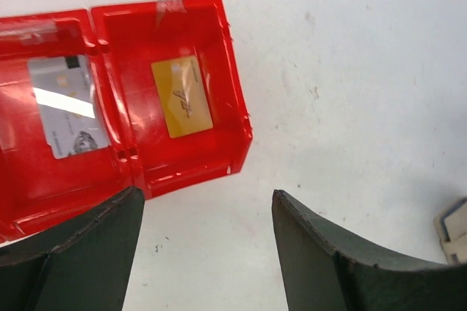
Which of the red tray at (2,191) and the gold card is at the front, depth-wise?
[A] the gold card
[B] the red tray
B
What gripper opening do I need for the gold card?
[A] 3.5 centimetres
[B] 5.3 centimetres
B
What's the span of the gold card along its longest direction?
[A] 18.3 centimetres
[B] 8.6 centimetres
B
